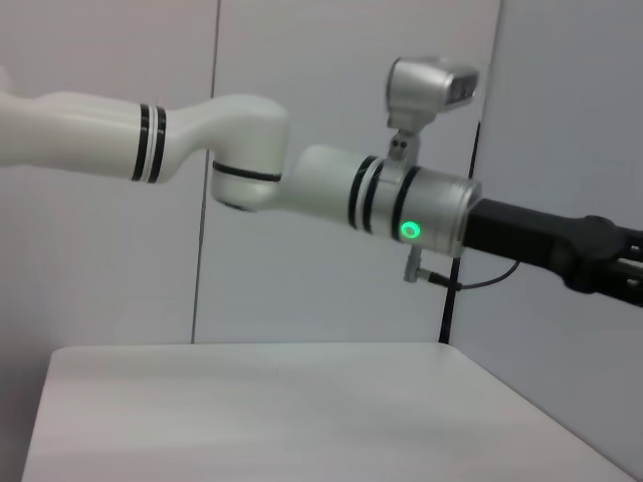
> Point to the tabletop, then give the depth in inches. Not visible? Then just say 'n/a'.
(282,412), 27 inches
